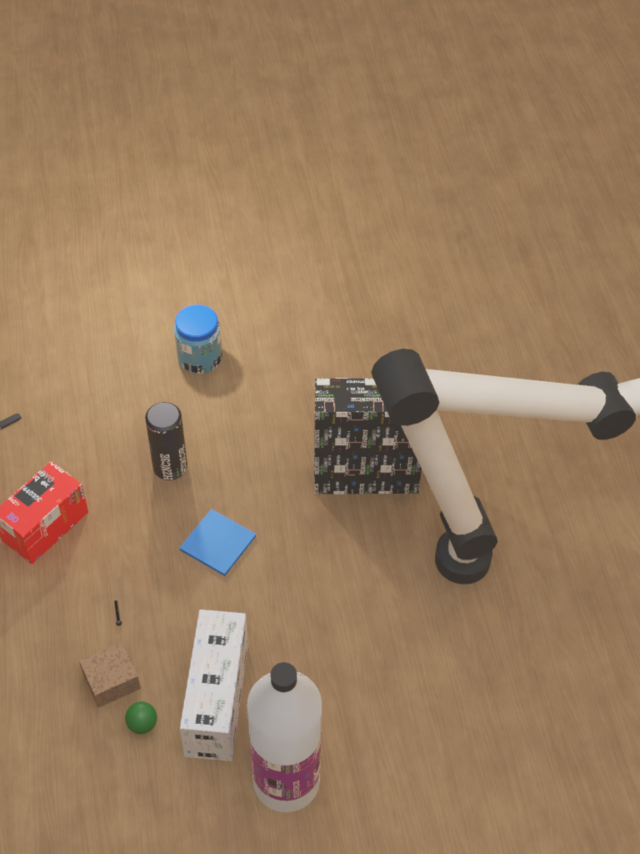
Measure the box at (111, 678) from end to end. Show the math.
Real size ≈ 6.9 cm
Opposite edges: (99, 651), (120, 697)
Size in the image = √((120 − 99)² + (697 − 651)²) = 51 px
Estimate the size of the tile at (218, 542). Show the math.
Real size ≈ 8.1 cm
Opposite edges: (195, 529), (240, 555)
Size in the image = √((240 − 195)² + (555 − 529)²) = 52 px
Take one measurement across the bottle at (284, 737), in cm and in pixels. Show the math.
Real size ≈ 8.5 cm
Opposite edges: (249, 737), (320, 737)
Size in the image = 320 − 249 = 71 px
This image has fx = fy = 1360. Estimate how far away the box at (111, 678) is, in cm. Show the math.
Distance from the camera = focal length × real size / size in the image = 1360 × 6.9 / 51 = 184.0 cm
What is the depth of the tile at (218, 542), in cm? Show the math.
Distance from the camera = focal length × real size / size in the image = 1360 × 8.1 / 52 = 211.8 cm
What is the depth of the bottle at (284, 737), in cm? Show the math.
Distance from the camera = focal length × real size / size in the image = 1360 × 8.5 / 71 = 162.8 cm
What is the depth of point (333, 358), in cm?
221.4
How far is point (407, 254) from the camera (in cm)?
235.3
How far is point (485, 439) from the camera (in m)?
2.12
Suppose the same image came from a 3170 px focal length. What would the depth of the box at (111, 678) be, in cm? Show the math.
Distance from the camera = focal length × real size / size in the image = 3170 × 6.9 / 51 = 428.9 cm
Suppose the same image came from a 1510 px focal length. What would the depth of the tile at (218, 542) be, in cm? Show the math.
Distance from the camera = focal length × real size / size in the image = 1510 × 8.1 / 52 = 235.2 cm
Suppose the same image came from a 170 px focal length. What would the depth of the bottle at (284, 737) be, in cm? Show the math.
Distance from the camera = focal length × real size / size in the image = 170 × 8.5 / 71 = 20.4 cm
